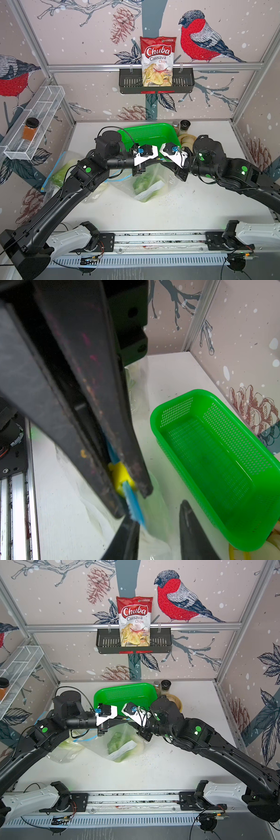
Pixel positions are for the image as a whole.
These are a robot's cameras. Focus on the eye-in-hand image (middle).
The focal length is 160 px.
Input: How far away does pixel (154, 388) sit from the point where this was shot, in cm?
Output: ~63.0 centimetres
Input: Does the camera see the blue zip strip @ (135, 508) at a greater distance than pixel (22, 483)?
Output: no
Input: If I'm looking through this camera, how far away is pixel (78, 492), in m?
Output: ~0.408 metres
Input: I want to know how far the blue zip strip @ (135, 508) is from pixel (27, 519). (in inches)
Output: ~16.8 inches
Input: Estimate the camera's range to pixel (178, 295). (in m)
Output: ~0.633 metres
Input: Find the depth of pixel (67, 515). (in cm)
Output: ~38.3 centimetres
